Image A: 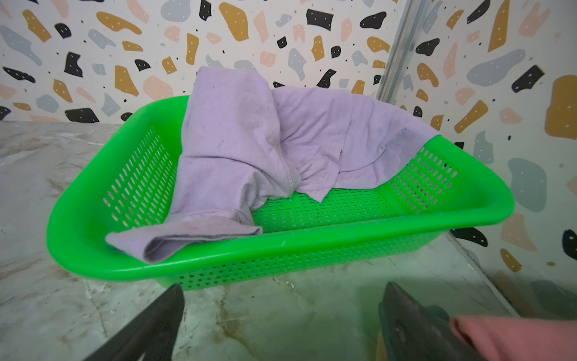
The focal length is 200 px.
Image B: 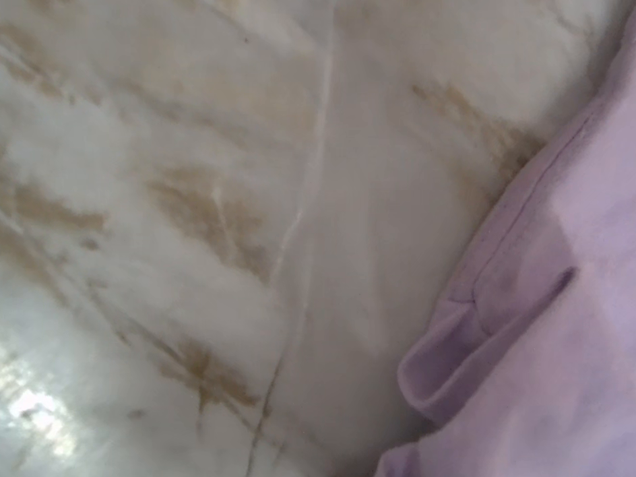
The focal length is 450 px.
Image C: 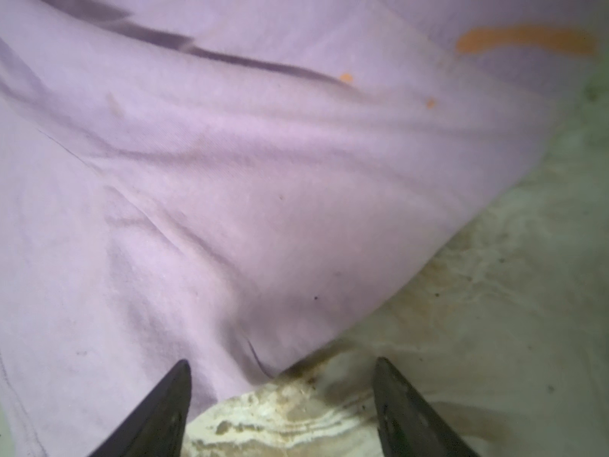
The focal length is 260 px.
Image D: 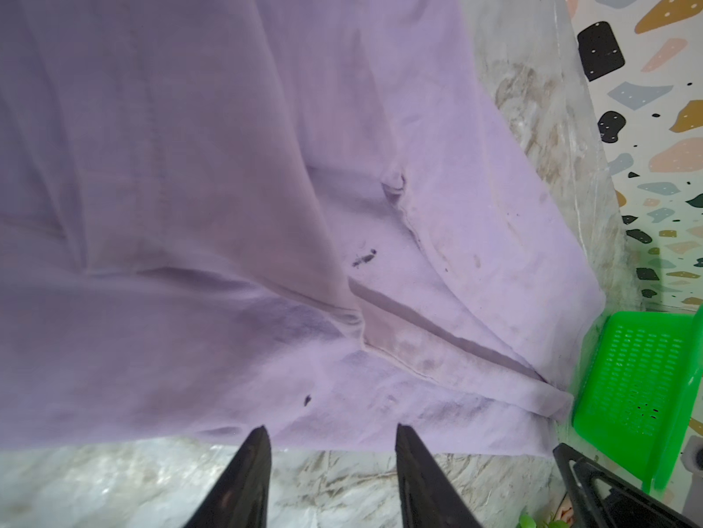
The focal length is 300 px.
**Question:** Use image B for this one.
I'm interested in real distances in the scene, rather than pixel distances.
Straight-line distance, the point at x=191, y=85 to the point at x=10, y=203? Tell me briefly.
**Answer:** Best guess: 37 mm.

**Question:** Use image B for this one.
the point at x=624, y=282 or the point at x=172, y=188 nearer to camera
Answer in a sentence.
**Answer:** The closer one is the point at x=172, y=188.

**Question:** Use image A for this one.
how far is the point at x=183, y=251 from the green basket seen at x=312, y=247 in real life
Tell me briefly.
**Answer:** Straight line: 79 mm.

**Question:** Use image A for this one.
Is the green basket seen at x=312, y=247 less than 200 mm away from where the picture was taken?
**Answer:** Yes

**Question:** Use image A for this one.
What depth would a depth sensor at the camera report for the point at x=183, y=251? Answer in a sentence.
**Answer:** The camera is 116 mm from the point at x=183, y=251.

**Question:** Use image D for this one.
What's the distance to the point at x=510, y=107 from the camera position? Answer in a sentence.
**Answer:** The depth is 232 mm.

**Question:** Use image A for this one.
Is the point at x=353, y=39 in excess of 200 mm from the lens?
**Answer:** Yes

